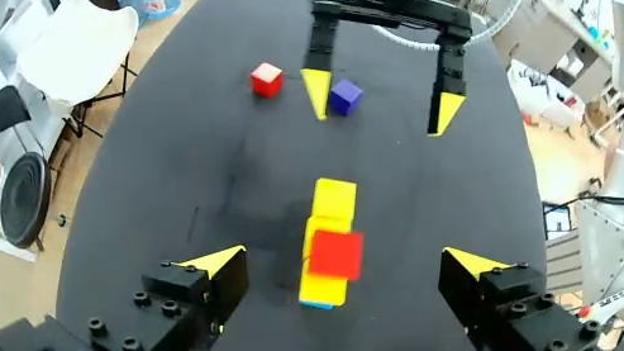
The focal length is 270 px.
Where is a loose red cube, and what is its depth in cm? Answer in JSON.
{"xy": [267, 79], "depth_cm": 32.1}
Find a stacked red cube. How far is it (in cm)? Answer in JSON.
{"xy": [337, 254], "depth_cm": 15.7}
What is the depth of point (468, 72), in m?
0.467
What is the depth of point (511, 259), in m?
0.300
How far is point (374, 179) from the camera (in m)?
0.319
